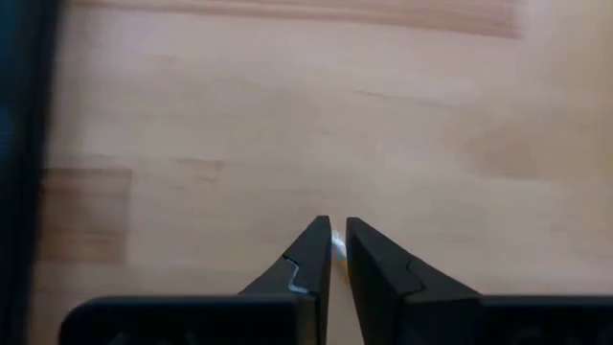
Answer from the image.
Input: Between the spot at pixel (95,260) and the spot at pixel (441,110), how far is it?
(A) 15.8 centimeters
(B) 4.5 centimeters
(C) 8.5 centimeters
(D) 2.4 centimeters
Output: A
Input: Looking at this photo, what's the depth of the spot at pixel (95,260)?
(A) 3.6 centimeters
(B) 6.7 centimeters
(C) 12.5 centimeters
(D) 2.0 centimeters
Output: C
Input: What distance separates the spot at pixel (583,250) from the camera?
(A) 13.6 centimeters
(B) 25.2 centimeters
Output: A
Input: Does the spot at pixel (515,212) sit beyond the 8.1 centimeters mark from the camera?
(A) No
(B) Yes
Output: B
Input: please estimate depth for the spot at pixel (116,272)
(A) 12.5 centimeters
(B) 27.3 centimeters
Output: A
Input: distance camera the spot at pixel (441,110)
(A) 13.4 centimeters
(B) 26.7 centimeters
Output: A
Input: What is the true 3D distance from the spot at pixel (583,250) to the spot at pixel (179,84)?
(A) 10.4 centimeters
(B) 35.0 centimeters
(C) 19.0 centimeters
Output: C
